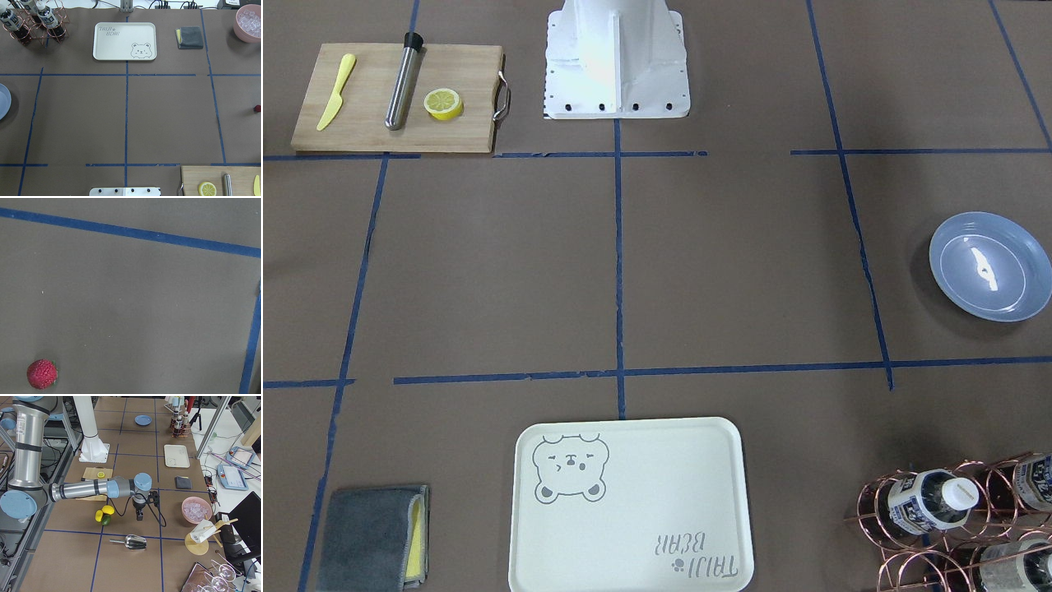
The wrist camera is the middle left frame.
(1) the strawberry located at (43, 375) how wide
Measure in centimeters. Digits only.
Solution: 3.1
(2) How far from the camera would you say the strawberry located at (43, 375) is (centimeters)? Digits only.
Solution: 31.1
